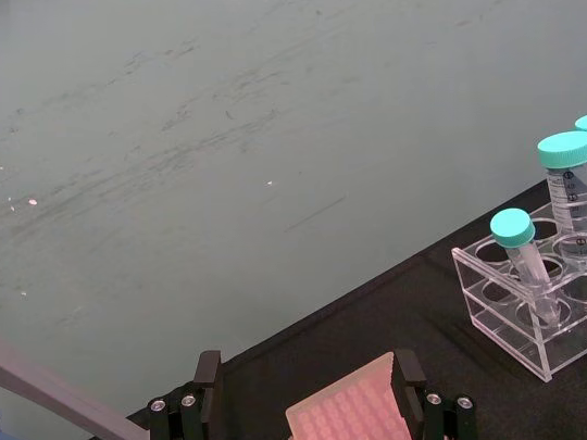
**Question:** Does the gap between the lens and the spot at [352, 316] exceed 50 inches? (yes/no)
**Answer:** No

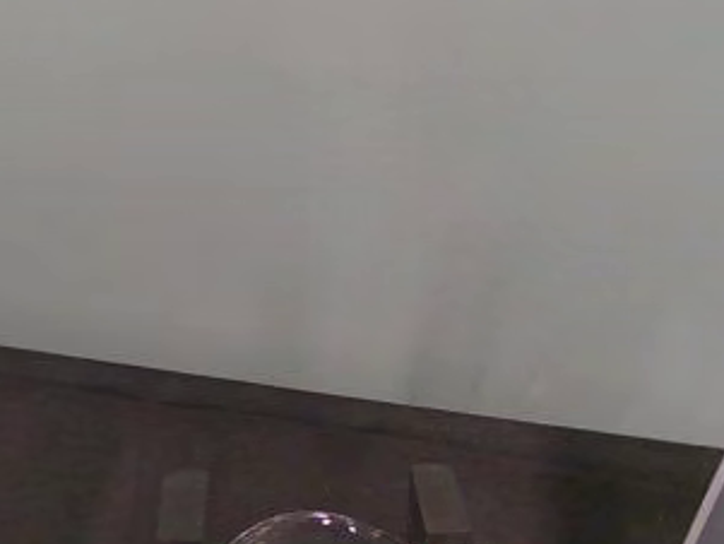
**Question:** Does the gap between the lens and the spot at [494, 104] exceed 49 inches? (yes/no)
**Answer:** No

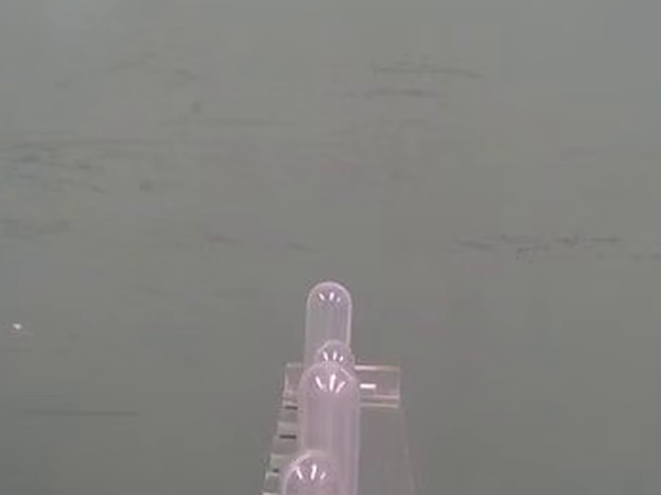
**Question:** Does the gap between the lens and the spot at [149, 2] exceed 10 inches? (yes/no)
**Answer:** Yes

